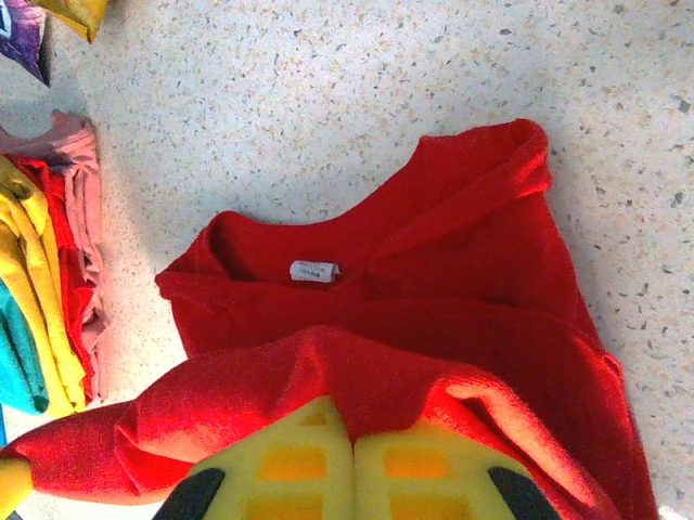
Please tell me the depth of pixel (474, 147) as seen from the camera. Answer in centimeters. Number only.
17.1

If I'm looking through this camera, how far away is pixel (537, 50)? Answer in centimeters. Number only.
16.7

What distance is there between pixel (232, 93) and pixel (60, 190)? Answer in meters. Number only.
0.181

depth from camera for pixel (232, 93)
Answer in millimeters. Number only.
257

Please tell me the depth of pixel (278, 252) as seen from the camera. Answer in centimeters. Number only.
24.2

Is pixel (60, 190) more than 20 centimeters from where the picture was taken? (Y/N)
Y.

